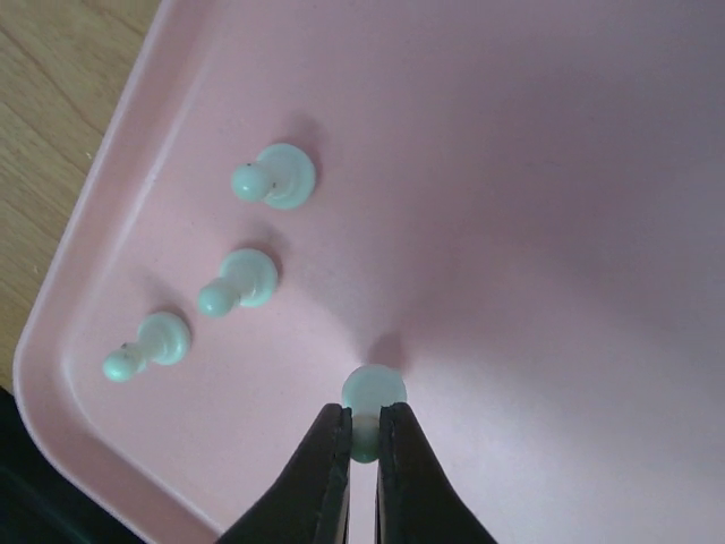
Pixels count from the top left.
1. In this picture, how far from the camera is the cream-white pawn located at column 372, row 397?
Approx. 0.110 meters
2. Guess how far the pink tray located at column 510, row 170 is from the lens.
Approx. 0.098 meters
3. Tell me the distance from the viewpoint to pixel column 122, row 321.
Approx. 0.134 meters
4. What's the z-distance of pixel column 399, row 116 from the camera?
Approx. 0.101 meters
